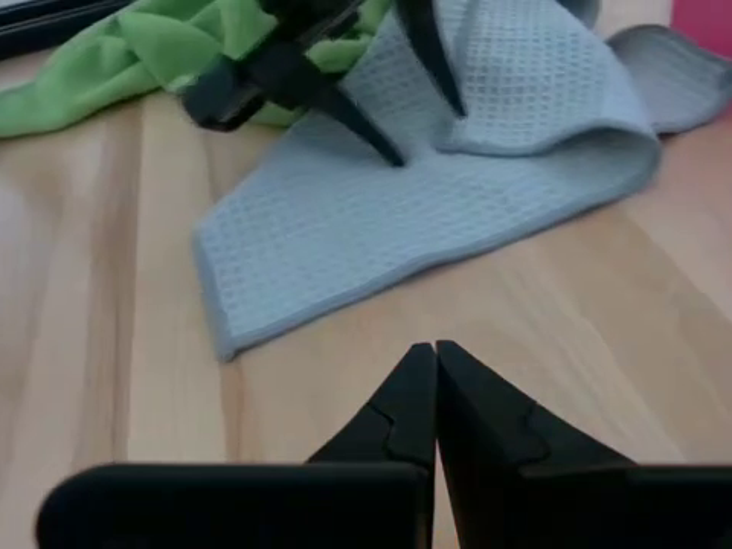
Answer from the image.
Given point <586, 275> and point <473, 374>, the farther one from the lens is point <586, 275>.
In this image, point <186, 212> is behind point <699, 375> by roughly 10.2 cm.
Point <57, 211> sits 29.4 cm from the camera.
